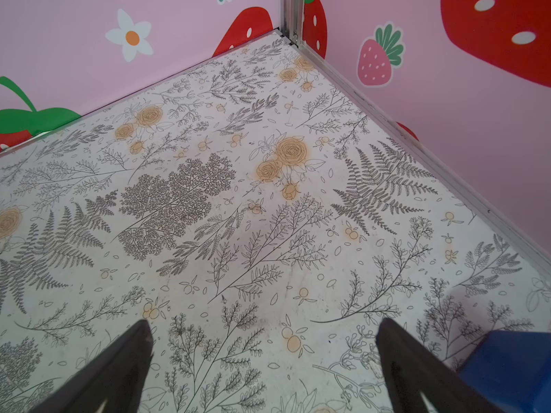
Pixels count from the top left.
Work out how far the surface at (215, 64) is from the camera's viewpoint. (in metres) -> 0.380 metres.
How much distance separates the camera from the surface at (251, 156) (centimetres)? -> 30.0 centimetres.
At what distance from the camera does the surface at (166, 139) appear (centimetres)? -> 31.7 centimetres.
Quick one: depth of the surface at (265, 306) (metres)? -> 0.227 metres.
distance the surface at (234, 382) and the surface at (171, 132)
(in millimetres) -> 291 millimetres.
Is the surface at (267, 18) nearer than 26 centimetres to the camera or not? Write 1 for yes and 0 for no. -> 0
